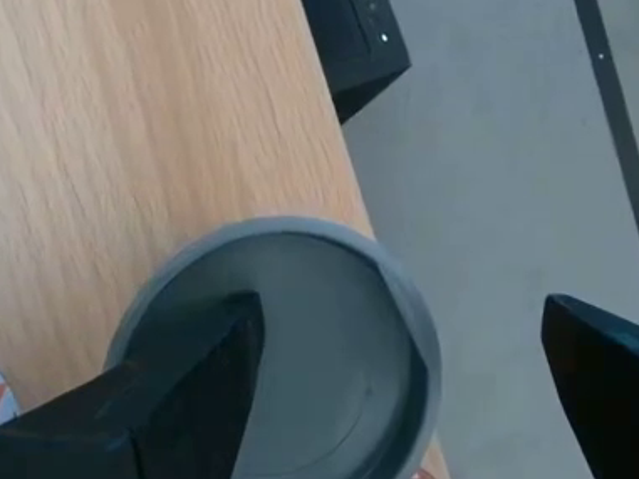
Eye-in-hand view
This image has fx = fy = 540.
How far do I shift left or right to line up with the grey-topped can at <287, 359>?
left: 2.5 cm
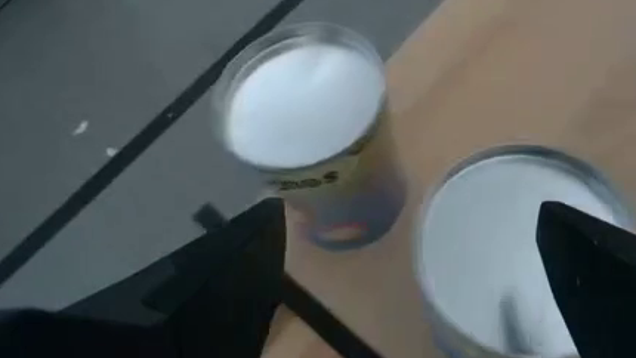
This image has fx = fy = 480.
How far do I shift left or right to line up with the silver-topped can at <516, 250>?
right: 3.1 cm
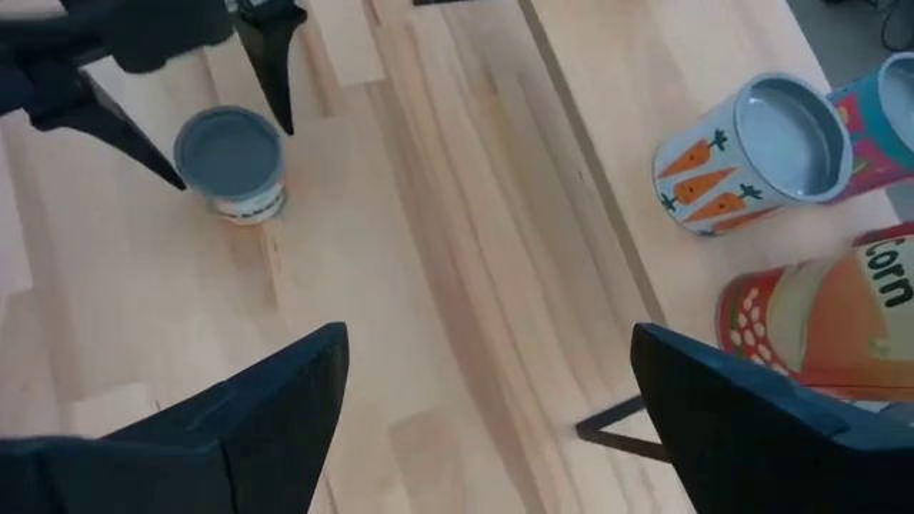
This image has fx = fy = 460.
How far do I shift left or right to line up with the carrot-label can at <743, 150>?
right: 11.5 cm
